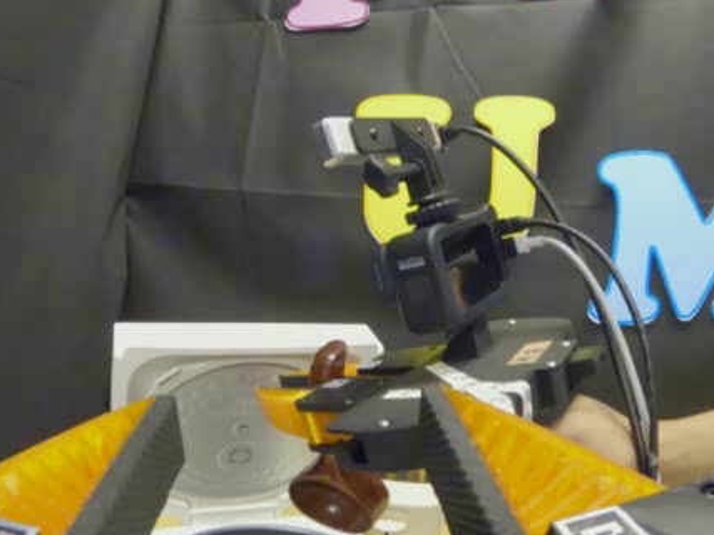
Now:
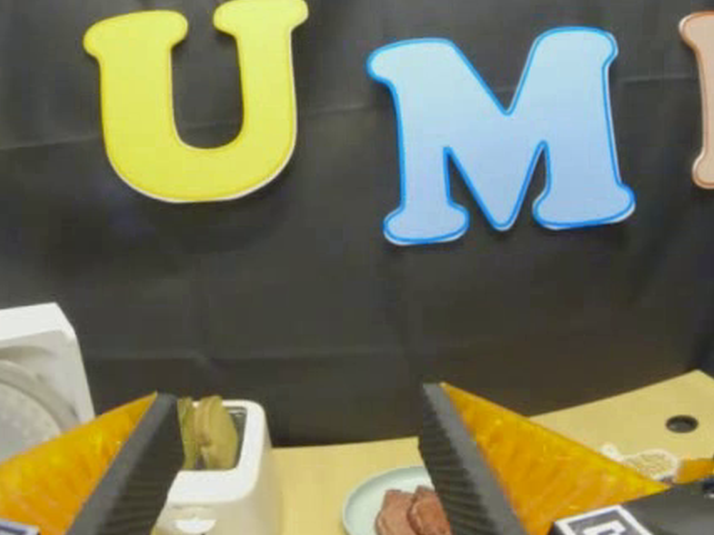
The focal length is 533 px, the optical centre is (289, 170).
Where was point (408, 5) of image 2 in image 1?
[635, 118]
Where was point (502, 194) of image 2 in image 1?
[690, 291]
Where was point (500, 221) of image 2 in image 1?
[684, 313]
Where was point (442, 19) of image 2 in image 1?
[662, 134]
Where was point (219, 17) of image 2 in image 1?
[479, 110]
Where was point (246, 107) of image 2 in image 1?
[493, 193]
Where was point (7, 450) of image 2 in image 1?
[276, 441]
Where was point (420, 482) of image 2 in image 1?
hidden
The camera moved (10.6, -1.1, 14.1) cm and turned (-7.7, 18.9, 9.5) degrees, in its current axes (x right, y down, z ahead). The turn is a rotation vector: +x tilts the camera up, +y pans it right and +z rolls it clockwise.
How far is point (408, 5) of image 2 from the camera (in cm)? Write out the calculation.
Match in image 1: (635, 118)
Lens distortion: too large to triangulate
Depth: about 73.4 cm
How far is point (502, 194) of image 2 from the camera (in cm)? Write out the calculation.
Match in image 1: (690, 291)
Lens distortion: too large to triangulate
Depth: about 71.0 cm
